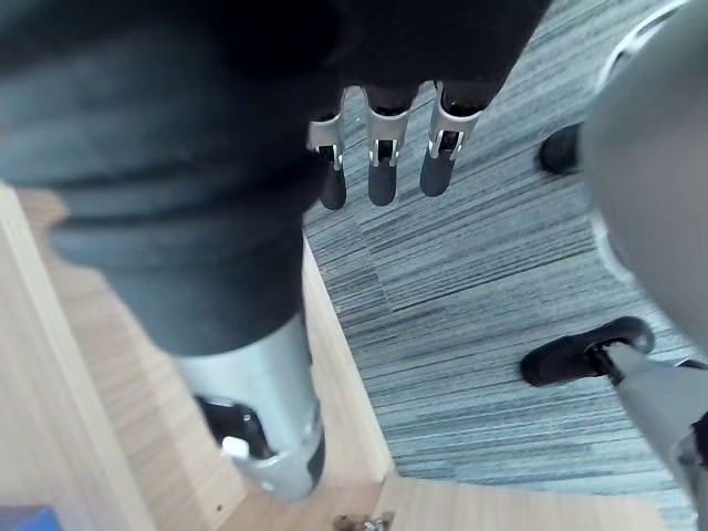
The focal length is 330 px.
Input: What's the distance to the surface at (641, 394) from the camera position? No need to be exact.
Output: around 0.40 metres
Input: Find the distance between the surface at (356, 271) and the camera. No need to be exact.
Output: around 0.65 metres
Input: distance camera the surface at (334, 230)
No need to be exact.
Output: around 0.65 metres
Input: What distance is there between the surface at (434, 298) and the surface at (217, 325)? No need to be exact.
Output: around 0.57 metres
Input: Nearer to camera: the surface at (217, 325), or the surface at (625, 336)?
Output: the surface at (217, 325)
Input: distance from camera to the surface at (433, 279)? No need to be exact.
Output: around 0.60 metres
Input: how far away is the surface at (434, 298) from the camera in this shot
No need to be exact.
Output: around 0.60 metres
